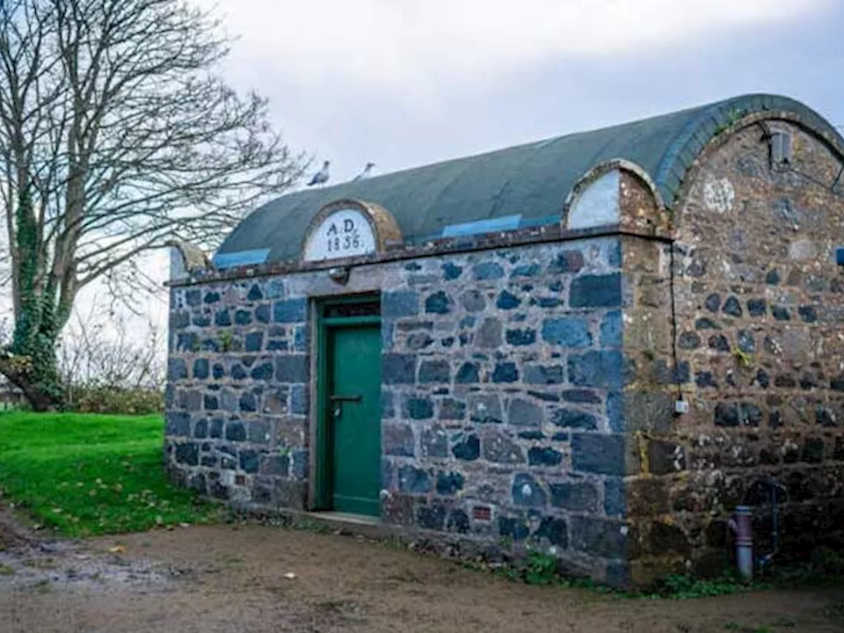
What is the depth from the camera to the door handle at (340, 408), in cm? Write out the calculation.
Opposite edges: (329, 399), (363, 399)
Real span parallel to the image plane ≈ 32.9 cm
Apparent span = 363 - 329 = 34 px
Focal length ≈ 980 px
Distance from the camera = focal length × real span / apparent span = 980 × 32.9 / 34 = 948.3 cm
